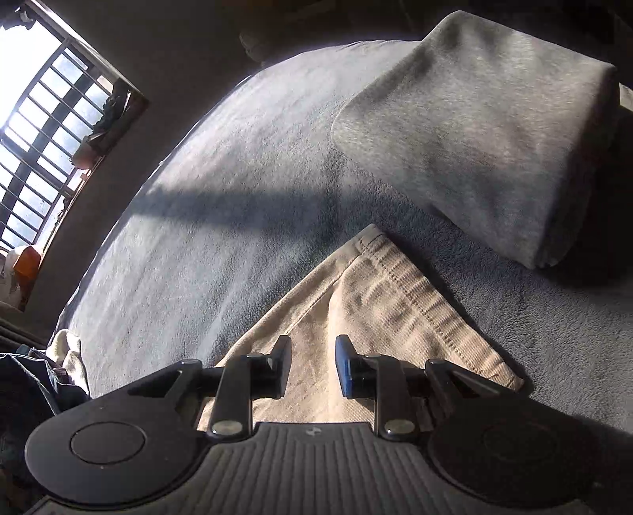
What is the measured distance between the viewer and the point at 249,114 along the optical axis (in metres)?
0.494

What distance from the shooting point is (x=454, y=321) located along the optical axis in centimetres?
15.8

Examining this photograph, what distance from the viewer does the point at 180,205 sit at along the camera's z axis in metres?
0.452

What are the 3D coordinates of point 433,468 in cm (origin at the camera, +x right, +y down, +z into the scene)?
(2.3, 3.8, 4.4)

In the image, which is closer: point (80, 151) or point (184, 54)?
point (184, 54)

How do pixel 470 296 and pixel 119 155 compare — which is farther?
pixel 119 155

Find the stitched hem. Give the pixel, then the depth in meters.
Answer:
(415, 300), 0.176 meters

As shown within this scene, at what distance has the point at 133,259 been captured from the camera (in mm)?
476

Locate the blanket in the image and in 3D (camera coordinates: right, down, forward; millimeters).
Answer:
(237, 178), at (-107, -130, 382)

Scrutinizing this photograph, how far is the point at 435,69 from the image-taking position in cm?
19.9

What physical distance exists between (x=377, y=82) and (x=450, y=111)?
0.087 m

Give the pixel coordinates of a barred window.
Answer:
(47, 131)

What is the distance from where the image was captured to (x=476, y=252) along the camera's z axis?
172 mm

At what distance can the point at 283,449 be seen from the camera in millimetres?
52

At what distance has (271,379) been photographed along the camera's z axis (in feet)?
0.322

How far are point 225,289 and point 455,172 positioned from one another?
227mm

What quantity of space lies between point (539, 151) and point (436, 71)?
5.21 inches

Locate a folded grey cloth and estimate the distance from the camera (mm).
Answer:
(474, 138), 157 mm

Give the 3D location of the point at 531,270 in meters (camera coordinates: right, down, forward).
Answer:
(0.134, -0.002, 0.146)

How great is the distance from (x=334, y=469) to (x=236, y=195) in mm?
356

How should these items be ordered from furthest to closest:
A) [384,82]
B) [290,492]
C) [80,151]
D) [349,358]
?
[80,151]
[384,82]
[349,358]
[290,492]
